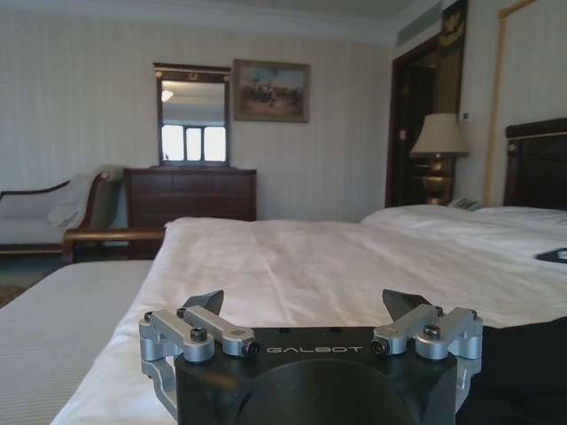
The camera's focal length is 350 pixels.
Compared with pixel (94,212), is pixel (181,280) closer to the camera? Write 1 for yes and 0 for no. 1
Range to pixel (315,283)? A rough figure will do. Approximately 0.8 meters
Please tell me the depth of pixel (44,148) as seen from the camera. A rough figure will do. Approximately 3.3 meters
